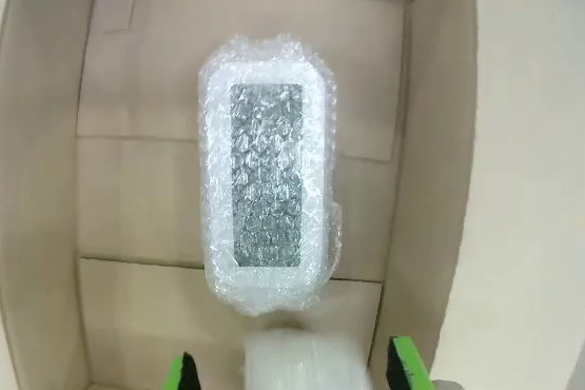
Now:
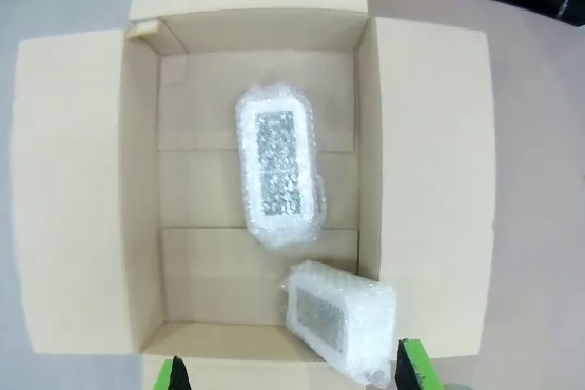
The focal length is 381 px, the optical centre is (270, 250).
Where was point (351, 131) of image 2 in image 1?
[390, 129]
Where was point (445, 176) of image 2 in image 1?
[553, 241]
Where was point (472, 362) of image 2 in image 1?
out of view
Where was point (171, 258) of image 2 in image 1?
[94, 301]
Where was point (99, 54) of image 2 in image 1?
out of view
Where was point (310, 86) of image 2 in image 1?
[331, 49]
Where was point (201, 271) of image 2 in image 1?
[138, 324]
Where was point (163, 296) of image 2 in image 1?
[86, 351]
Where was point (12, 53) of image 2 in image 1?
out of view
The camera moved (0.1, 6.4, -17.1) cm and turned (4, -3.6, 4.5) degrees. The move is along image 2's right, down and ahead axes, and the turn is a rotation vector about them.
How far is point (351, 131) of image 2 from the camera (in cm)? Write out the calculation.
In image 1: (390, 129)
Lens distortion: too large to triangulate
Estimated depth: about 42.8 cm
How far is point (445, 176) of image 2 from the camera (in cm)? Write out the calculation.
In image 1: (553, 241)
Lens distortion: too large to triangulate
Estimated depth: about 33.2 cm
